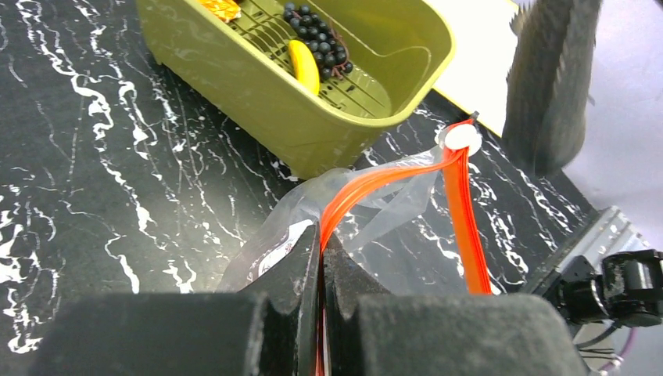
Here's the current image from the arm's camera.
(1) Give me the direct distance from pixel (309,240) to pixel (200,183).
Options: 32.9 centimetres | 14.5 centimetres | 21.8 centimetres | 49.7 centimetres
Solution: 32.9 centimetres
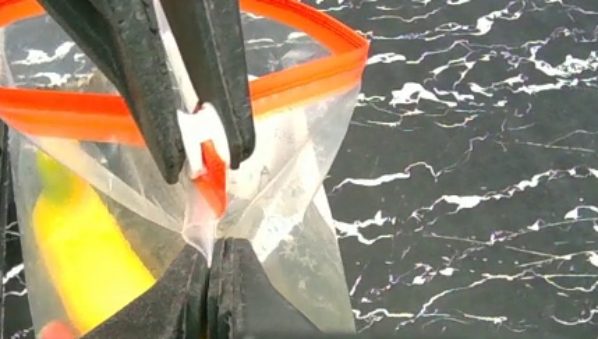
(2) Give me the direct distance from pixel (388,221) to pixel (382,120).
Options: 3.0 centimetres | 10.8 centimetres | 5.7 centimetres | 20.7 centimetres
Solution: 10.8 centimetres
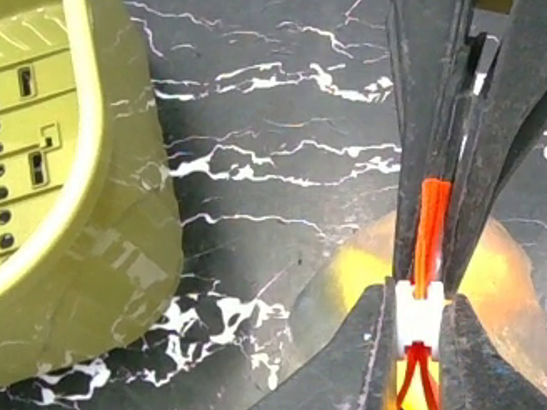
(3) Give me the direct distance from pixel (229,229) to pixel (269,264).
Options: 1.6 centimetres | 3.5 centimetres
Solution: 3.5 centimetres
